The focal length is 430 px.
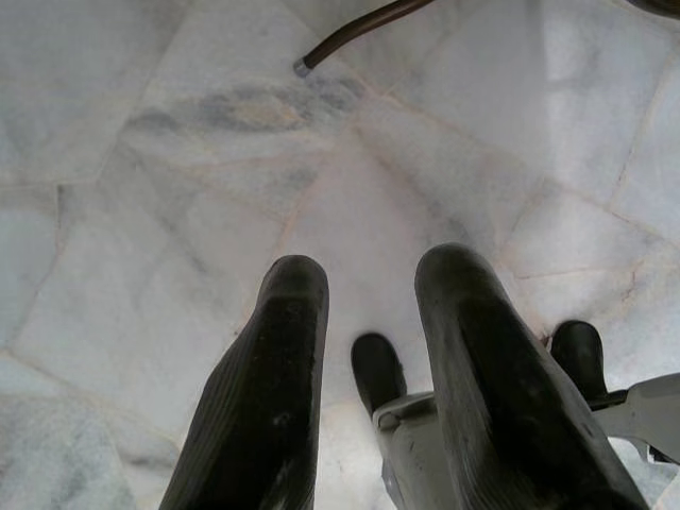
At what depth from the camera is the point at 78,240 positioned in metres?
0.672

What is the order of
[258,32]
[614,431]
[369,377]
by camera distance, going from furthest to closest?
1. [258,32]
2. [369,377]
3. [614,431]

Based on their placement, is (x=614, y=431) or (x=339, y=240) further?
(x=339, y=240)

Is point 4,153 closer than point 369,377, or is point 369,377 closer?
point 369,377

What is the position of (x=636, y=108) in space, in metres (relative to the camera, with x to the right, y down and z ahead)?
(0.445, -0.224, 0.647)

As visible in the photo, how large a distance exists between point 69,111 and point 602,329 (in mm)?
892

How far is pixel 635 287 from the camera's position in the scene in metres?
0.631

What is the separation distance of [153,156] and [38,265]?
0.818 ft

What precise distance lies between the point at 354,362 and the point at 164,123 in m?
0.473

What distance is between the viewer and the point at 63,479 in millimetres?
653

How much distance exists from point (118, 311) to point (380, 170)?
1.505ft

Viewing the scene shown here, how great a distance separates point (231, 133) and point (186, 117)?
3.03 inches

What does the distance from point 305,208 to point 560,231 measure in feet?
1.259

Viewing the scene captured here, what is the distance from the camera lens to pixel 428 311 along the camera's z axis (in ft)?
0.302

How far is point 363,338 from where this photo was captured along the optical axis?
0.636m

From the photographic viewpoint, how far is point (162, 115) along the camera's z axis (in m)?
0.675

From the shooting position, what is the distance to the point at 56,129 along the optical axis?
68.4 cm

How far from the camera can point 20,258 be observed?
675mm

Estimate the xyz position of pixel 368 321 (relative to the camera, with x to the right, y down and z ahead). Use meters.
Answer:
(0.037, 0.097, 0.642)

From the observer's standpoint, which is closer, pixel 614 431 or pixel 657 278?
pixel 614 431

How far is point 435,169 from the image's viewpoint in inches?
25.61

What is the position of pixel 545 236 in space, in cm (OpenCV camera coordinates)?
(30.2, -3.0, 64.0)

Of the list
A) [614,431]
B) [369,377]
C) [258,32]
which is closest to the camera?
[614,431]
